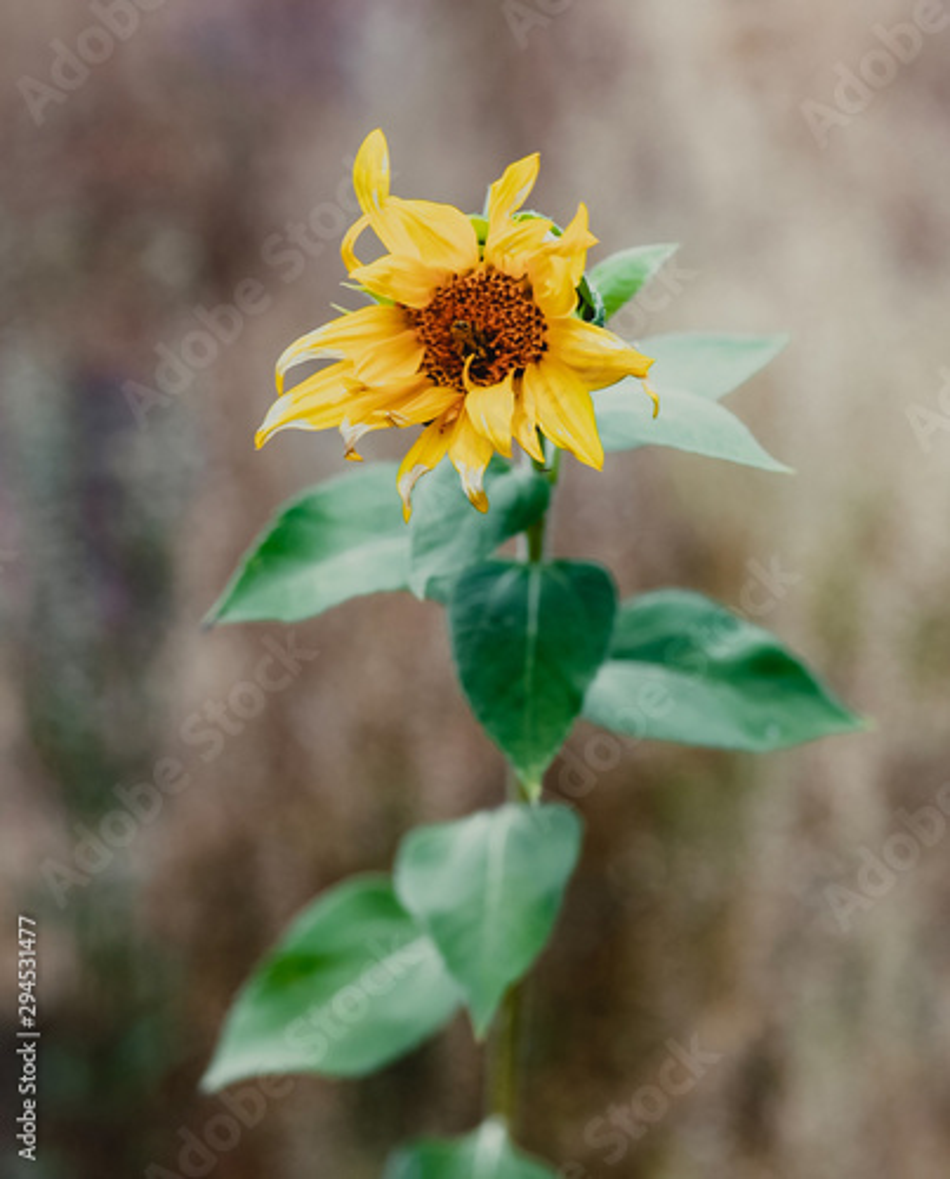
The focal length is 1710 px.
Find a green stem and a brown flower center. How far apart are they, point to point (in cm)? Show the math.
Green stem: pixel (519, 991), depth ≈ 50.8 cm
Brown flower center: pixel (479, 328), depth ≈ 37.5 cm
Offset across the image ≈ 17.7 cm
Depth offset = 50.8 - 37.5 = 13.3 cm
Straight-line distance = sqrt(offset across the image^2 + depth offset^2) = sqrt(17.7^2 + 13.3^2) = 22.1 cm
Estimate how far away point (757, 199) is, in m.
0.56
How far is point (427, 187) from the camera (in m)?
0.56
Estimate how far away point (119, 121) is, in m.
0.57
